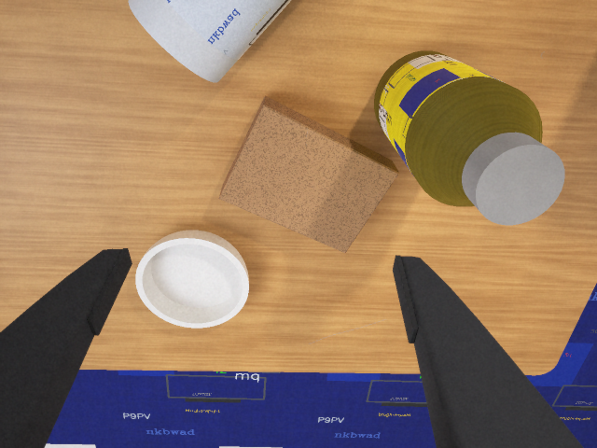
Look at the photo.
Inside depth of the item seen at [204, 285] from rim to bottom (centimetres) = 1.4 cm
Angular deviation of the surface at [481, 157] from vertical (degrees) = 0 deg
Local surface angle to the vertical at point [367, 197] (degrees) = 90 deg
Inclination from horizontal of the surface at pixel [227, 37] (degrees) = 37 deg
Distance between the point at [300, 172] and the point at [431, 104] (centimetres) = 9.3 cm
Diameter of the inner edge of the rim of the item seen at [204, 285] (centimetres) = 6.6 cm
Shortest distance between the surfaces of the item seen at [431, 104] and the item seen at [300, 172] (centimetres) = 1.2 cm
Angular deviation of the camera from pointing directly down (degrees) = 29 deg
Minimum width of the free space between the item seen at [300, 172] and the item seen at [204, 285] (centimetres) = 3.3 cm
